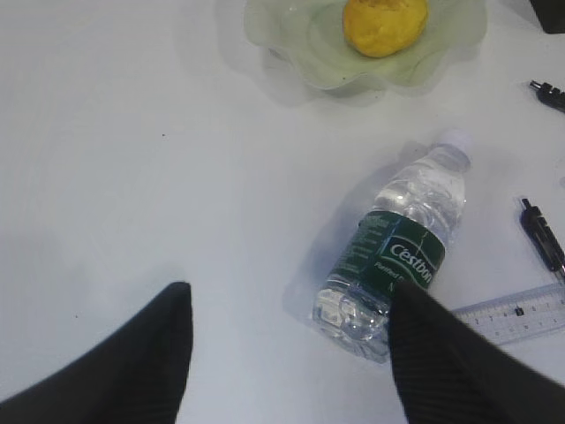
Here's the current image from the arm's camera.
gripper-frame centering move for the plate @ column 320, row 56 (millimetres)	right 31 and up 49
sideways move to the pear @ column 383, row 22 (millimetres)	right 81
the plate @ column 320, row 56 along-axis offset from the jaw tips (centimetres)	33.9
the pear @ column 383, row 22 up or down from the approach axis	up
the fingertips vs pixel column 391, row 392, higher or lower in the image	higher
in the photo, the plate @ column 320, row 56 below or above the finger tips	above
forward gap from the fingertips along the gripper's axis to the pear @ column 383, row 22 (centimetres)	29.8
